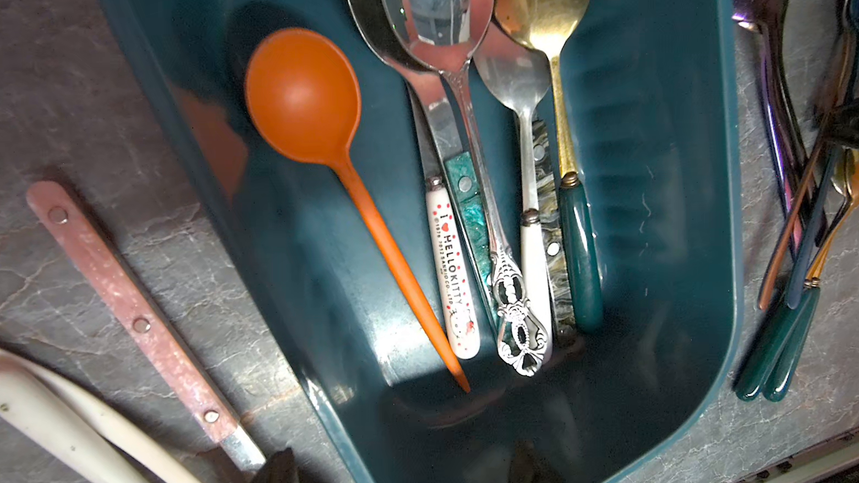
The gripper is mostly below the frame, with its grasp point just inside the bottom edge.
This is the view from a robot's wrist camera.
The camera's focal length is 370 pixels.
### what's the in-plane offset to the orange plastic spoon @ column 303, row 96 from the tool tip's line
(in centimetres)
left 3.7 cm, up 7.6 cm

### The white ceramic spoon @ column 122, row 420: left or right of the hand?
left

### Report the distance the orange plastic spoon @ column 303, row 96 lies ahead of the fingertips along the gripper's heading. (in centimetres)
about 8.3 cm

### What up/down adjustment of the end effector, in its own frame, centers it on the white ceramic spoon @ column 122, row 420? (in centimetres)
down 3.9 cm

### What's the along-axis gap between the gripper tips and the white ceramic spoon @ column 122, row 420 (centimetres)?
about 4.8 cm

